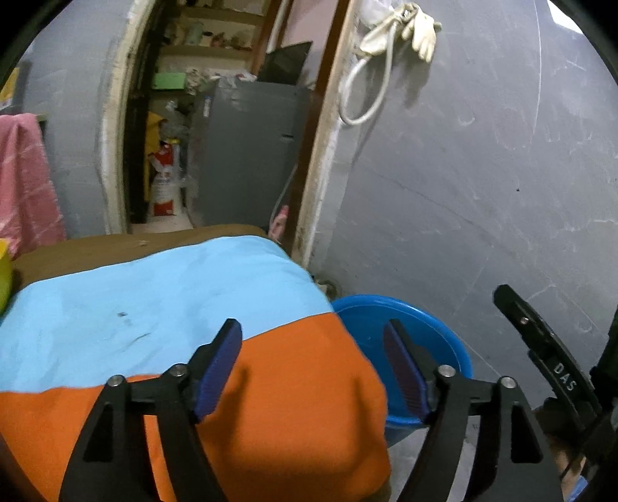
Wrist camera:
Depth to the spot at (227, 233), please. 0.290 m
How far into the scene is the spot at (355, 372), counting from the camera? 0.166 m
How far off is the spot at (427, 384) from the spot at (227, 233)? 0.279 m
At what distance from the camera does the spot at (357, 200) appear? 0.868 m
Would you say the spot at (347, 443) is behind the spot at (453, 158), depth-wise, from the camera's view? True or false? False
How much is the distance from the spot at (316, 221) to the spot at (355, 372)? 0.826 m
